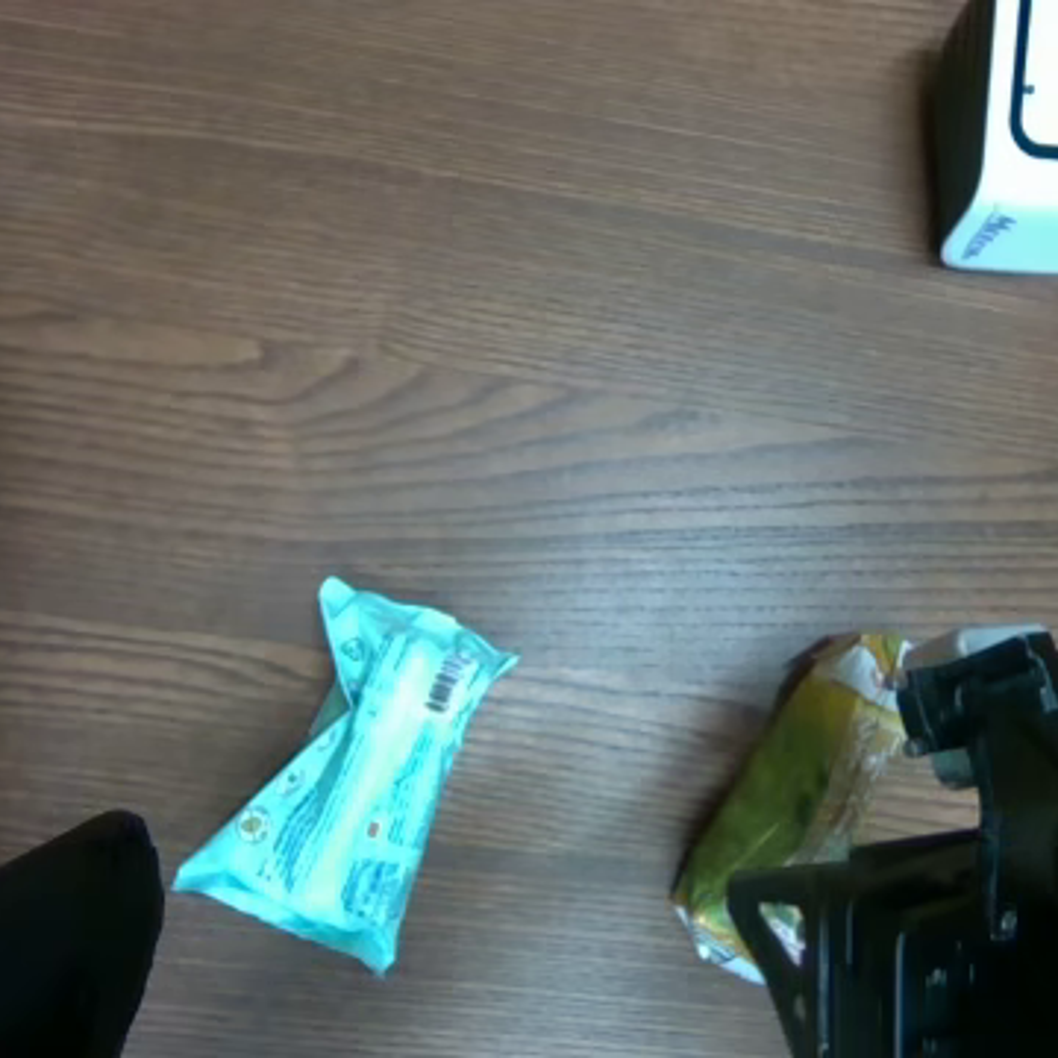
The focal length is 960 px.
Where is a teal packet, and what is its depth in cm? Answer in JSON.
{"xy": [310, 862], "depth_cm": 33.4}
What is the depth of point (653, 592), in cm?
40.7
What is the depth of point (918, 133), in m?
0.47
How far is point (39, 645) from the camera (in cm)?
36.4
